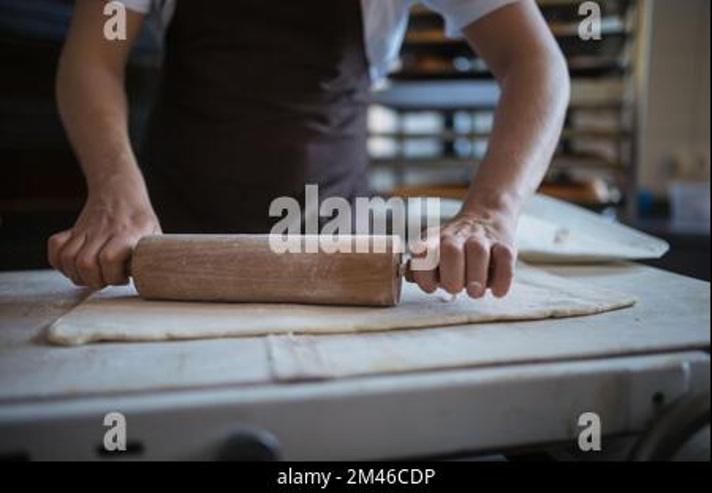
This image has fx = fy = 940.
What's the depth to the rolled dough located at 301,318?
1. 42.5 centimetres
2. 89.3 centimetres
2
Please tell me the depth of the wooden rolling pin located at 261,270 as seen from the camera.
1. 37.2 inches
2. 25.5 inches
1
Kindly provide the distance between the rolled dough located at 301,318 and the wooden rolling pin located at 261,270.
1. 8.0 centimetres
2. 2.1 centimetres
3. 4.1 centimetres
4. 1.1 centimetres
1
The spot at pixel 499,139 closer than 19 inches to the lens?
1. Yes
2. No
2
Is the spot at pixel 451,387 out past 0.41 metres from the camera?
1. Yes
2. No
1
